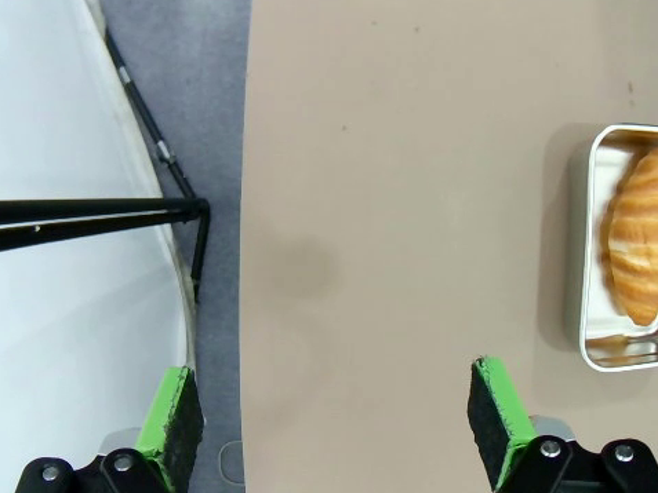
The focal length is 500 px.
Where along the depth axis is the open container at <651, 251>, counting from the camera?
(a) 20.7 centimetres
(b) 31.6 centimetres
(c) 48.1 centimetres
(b)
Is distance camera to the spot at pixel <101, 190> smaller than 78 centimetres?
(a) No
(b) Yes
(a)
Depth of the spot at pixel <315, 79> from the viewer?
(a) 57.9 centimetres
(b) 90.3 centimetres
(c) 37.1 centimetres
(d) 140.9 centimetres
(c)
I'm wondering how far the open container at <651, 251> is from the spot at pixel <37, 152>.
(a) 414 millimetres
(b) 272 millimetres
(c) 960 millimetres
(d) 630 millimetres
(c)
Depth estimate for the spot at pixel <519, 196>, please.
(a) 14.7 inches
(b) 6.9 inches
(a)
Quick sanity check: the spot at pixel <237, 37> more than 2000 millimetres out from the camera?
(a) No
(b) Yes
(a)
